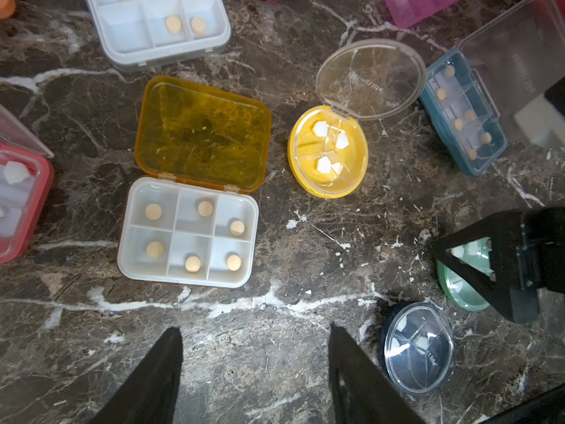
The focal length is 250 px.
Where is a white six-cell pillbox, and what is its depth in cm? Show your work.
Location: (139, 44)
Opposite edges: (94, 24), (229, 24)
Size in pixels = 229 - 94 = 135 px
Physical size ≈ 9.5 cm
Depth = focal length · physical size / size in pixels = 250 · 9.5 / 135 = 17.6 cm
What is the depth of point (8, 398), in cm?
16.1
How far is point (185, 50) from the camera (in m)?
0.19
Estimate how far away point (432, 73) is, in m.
0.25
